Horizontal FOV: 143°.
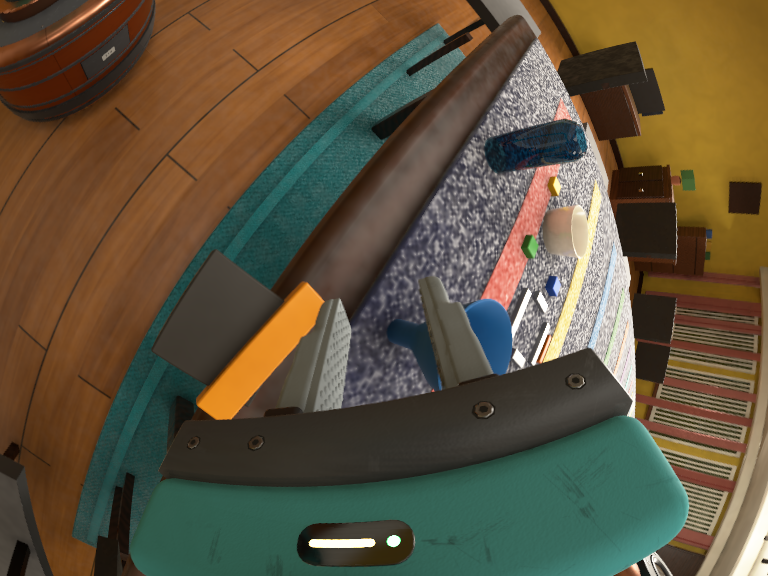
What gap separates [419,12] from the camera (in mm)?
1218

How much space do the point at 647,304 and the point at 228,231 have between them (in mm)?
3350

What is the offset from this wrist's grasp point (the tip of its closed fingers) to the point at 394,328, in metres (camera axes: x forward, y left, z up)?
(0.172, -0.011, -0.034)

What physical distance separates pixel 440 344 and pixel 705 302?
21.735ft

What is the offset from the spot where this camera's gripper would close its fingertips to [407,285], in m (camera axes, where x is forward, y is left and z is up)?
(0.192, -0.027, 0.012)

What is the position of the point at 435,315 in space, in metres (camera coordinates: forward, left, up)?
(0.114, -0.019, -0.010)

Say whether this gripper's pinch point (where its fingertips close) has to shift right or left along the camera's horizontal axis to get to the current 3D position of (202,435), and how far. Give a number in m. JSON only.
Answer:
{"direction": "left", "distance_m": 0.047}

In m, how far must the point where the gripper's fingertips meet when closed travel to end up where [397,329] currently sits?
0.172

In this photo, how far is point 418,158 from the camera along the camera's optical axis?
35.4 cm

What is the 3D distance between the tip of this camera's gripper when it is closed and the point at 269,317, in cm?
11.3

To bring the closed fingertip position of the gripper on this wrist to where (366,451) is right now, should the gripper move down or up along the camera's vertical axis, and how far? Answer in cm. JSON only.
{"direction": "down", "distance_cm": 2.3}

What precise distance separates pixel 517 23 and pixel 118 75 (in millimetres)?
1111

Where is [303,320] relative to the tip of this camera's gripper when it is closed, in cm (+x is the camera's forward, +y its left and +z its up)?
(8.0, 6.2, -1.7)

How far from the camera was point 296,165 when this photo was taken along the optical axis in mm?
962

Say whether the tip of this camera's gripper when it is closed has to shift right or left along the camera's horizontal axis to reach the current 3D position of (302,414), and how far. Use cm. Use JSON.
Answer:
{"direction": "left", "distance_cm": 1.9}

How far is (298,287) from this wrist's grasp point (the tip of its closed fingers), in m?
0.105

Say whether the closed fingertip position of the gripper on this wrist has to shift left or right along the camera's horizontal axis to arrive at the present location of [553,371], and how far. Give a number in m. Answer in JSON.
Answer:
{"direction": "right", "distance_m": 0.037}

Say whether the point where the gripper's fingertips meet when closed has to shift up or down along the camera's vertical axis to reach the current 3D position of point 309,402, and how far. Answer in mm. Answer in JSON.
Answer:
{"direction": "down", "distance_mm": 26}

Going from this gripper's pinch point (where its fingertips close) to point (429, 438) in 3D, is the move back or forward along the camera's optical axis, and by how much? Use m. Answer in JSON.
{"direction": "back", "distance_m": 0.100}

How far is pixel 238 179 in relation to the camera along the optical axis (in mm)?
881
